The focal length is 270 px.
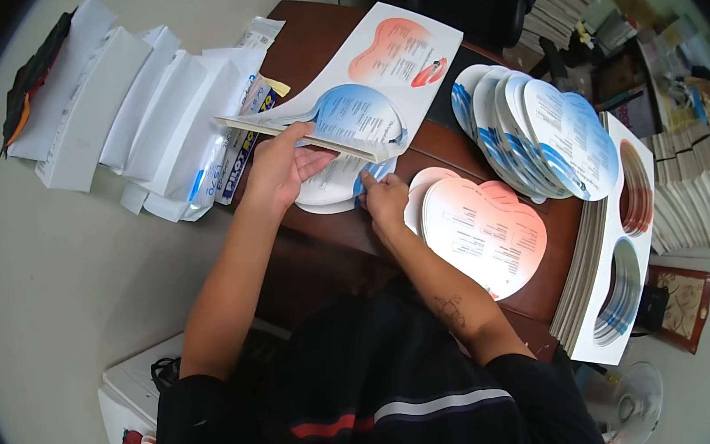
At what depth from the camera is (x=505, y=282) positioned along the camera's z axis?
1.578 ft

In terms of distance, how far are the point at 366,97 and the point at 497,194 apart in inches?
14.61

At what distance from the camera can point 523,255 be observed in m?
0.479

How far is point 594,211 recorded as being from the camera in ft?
1.648

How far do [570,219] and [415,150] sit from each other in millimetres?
475

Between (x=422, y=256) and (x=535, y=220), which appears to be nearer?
(x=422, y=256)

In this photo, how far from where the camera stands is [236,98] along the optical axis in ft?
1.409

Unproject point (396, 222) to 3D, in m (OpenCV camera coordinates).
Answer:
(0.066, 0.000, 0.420)

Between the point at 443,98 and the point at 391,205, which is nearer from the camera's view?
the point at 391,205

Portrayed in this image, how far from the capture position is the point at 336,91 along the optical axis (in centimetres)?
56.8

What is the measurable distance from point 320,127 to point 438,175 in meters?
0.271

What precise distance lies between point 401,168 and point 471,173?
0.563ft

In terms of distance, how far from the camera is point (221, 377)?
0.773ft

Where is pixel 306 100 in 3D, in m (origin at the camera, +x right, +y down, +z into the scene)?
(-0.106, -0.267, 0.535)

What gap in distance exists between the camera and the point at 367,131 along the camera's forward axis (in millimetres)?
526

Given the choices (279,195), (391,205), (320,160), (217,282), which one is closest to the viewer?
(217,282)

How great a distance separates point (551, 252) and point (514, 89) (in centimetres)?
42.6

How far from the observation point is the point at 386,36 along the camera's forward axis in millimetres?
596

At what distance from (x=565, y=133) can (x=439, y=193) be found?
0.967ft

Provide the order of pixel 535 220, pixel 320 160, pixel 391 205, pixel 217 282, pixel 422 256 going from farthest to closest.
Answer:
1. pixel 535 220
2. pixel 391 205
3. pixel 422 256
4. pixel 320 160
5. pixel 217 282

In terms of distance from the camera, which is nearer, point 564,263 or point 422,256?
point 422,256

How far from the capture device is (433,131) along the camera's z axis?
59.8 centimetres

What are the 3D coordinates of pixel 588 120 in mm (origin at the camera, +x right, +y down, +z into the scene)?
(496, -238, 380)
